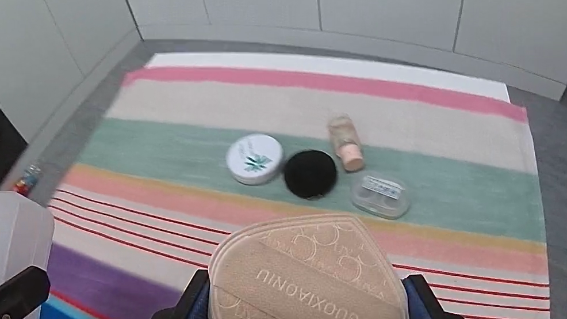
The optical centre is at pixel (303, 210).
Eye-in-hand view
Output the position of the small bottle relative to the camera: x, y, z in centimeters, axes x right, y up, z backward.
[3.9, 3.9, -34.5]
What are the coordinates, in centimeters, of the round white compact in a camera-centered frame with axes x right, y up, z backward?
[-5.1, 2.8, -35.3]
